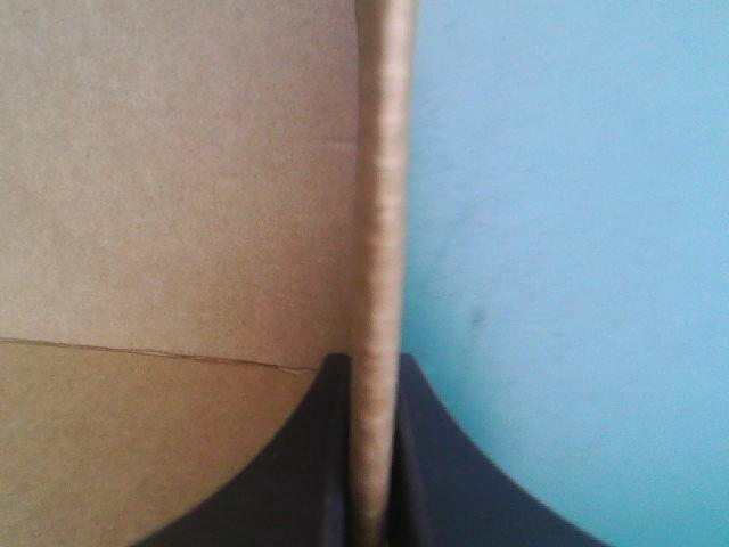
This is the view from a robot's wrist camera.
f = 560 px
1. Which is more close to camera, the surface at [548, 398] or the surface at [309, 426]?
the surface at [309, 426]
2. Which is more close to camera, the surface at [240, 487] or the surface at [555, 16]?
the surface at [240, 487]
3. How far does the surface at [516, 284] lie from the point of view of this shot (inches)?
11.0 inches
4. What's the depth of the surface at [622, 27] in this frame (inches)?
10.9 inches
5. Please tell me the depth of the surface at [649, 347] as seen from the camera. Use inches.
10.9 inches
